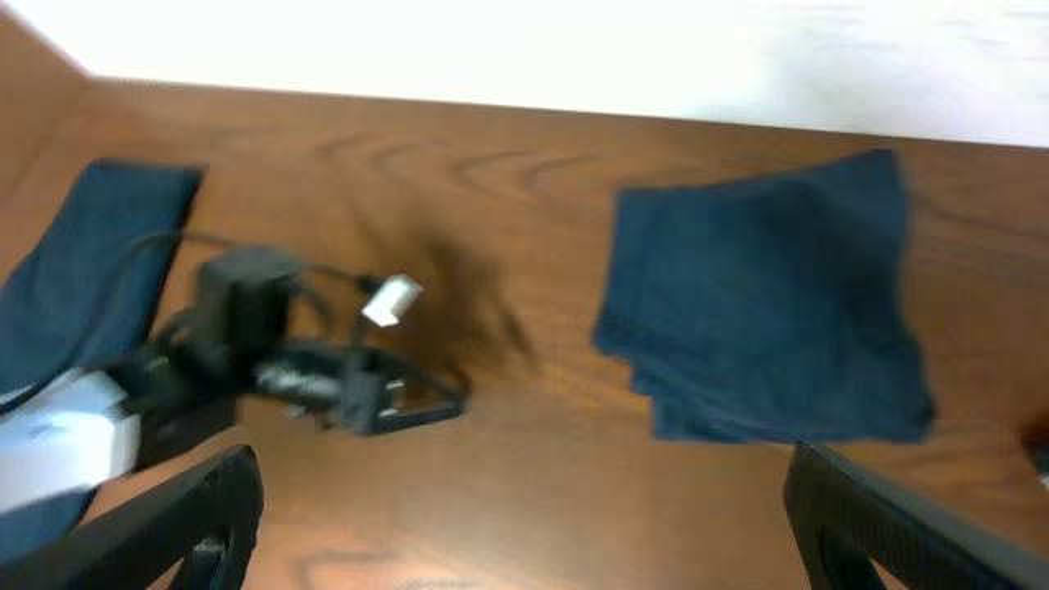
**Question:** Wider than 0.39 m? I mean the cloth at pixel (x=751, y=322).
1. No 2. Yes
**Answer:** 1.

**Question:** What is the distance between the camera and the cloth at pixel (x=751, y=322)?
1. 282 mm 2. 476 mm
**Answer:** 2.

